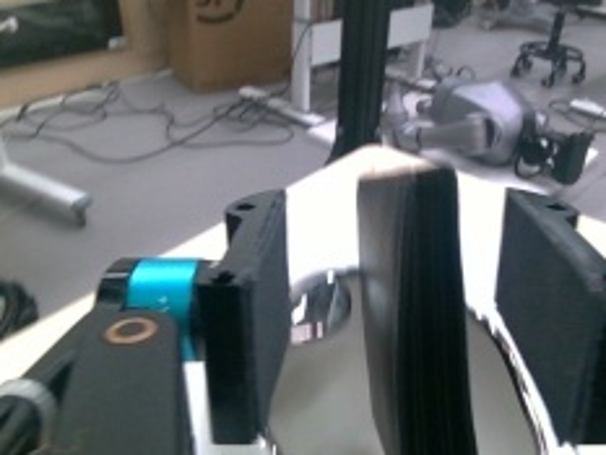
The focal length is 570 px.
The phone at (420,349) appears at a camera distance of 0.149 m.
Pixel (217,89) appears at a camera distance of 2.513 m.
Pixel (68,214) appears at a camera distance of 1.632 m.
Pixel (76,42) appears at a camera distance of 2.384 m.
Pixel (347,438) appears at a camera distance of 0.187 m.
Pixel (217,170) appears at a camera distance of 1.887 m.
